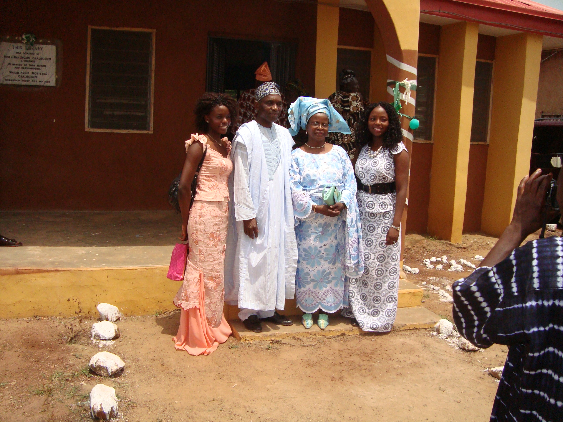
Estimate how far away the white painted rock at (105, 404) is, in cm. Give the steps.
Edge pixels: (103, 384), (103, 419)
Physical span ≈ 19.8 cm
Span in pixels = 419 - 384 = 35 px
Focal length ≈ 470 px
Depth = focal length · physical span / span in pixels = 470 · 19.8 / 35 = 265.9 cm
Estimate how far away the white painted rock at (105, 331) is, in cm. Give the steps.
Edge pixels: (90, 331), (119, 331)
Physical span ≈ 22.1 cm
Span in pixels = 119 - 90 = 29 px
Depth = focal length · physical span / span in pixels = 470 · 22.1 / 29 = 358.2 cm
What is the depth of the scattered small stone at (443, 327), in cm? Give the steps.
Edge pixels: (433, 327), (453, 327)
Physical span ≈ 16.8 cm
Span in pixels = 453 - 433 = 20 px
Depth = focal length · physical span / span in pixels = 470 · 16.8 / 20 = 394.8 cm
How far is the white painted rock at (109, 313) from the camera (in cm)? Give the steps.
Edge pixels: (99, 313), (122, 313)
Physical span ≈ 18.7 cm
Span in pixels = 122 - 99 = 23 px
Depth = focal length · physical span / span in pixels = 470 · 18.7 / 23 = 382.1 cm
